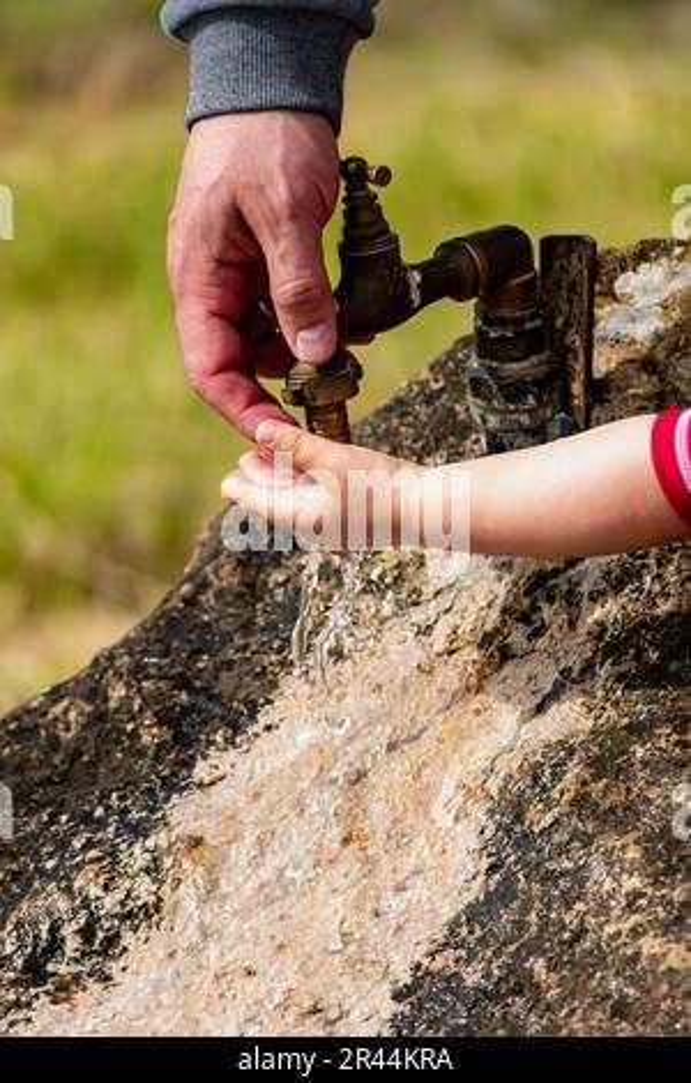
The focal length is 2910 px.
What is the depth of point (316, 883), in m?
1.330
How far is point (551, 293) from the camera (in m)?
1.426
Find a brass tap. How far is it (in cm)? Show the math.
Location: (505, 321)
Opposite edges: (339, 282), (590, 356)
Span in pixels = √((590 - 339)² + (356 - 282)²) = 262 px
Actual span ≈ 12.7 cm
Depth = focal length · actual span / span in pixels = 2910 · 12.7 / 262 = 141.1 cm
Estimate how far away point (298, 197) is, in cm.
133.3
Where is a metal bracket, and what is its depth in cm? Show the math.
Location: (570, 314)
Opposite edges: (565, 236), (579, 427)
Span in pixels = √((579 - 565)² + (427 - 236)²) = 192 px
Actual span ≈ 9.4 cm
Depth = focal length · actual span / span in pixels = 2910 · 9.4 / 192 = 142.5 cm
